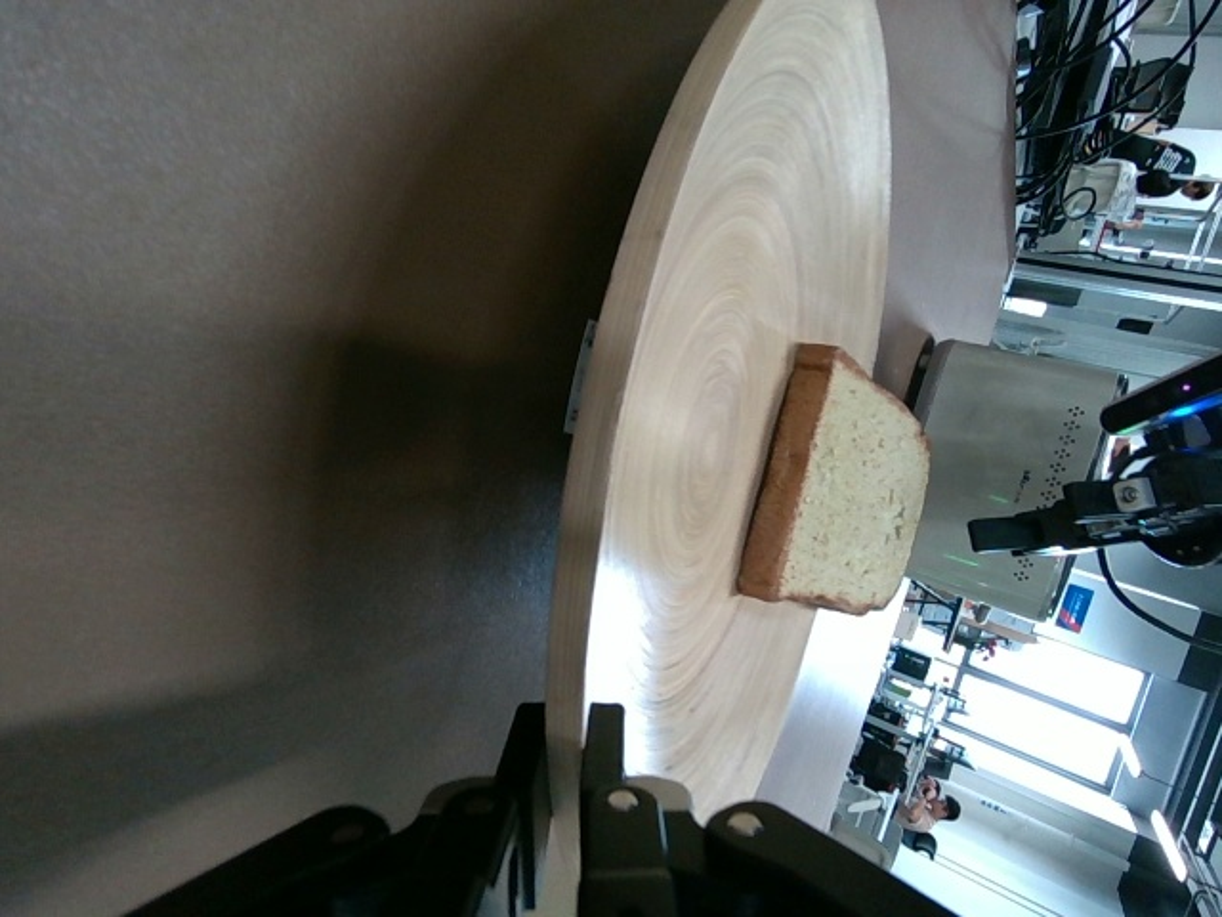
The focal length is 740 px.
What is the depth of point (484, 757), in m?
0.230
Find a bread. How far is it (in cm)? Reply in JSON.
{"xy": [846, 476], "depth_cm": 31.2}
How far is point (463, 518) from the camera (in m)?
0.189
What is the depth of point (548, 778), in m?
0.142
